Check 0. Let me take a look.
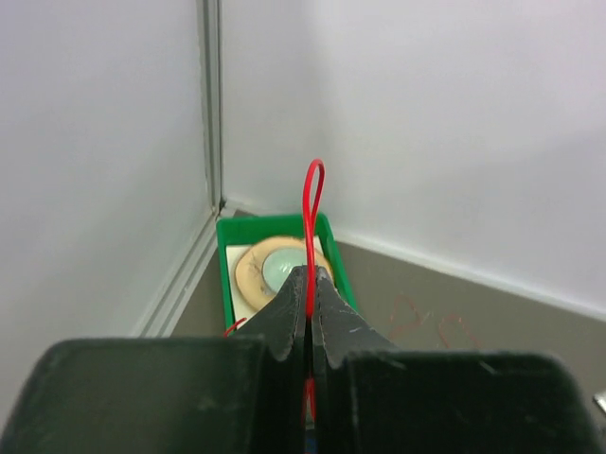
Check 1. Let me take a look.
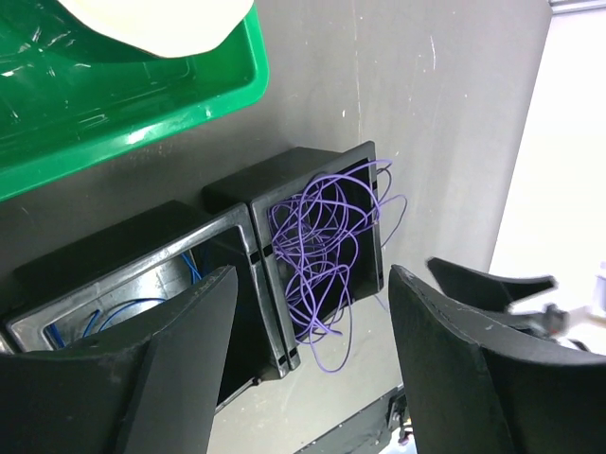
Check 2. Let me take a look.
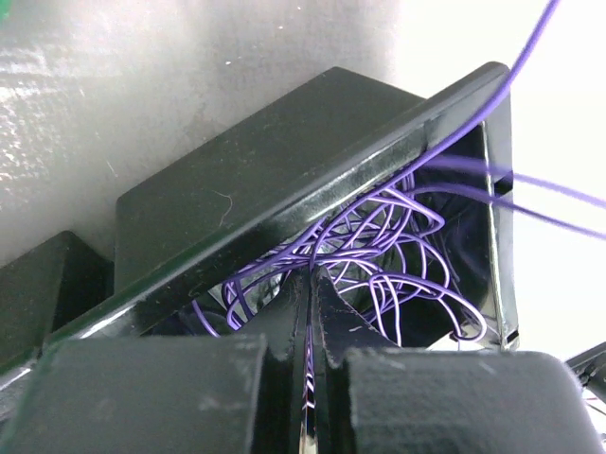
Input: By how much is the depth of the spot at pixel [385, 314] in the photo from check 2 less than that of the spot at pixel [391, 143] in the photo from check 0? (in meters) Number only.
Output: 0.496
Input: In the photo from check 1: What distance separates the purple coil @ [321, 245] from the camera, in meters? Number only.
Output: 0.331
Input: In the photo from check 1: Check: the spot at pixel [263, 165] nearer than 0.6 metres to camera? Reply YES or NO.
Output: YES.
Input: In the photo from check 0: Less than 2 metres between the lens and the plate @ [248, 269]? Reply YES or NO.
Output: YES.
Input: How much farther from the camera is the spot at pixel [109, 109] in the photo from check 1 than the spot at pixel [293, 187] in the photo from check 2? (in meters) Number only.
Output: 0.129
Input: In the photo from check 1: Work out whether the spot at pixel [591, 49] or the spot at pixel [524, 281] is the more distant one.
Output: spot at pixel [591, 49]
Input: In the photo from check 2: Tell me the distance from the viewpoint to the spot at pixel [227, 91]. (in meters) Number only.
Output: 0.139
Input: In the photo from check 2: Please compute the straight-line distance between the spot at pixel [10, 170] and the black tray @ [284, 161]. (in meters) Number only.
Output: 0.097
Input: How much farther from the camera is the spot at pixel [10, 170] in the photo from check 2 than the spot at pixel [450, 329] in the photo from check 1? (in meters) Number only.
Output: 0.041
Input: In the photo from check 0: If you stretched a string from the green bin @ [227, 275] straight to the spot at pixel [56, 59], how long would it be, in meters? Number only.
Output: 0.455
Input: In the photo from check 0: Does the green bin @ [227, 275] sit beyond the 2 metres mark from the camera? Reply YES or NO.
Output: NO.
